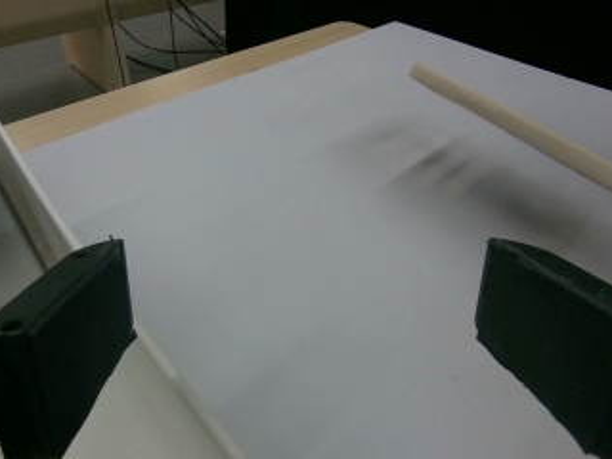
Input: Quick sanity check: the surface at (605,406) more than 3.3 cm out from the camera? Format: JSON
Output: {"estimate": true}
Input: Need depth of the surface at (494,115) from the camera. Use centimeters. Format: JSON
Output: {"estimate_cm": 27.2}
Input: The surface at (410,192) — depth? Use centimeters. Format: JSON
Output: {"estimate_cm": 34.1}
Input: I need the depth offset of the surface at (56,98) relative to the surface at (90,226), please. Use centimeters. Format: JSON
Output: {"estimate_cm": 141.2}
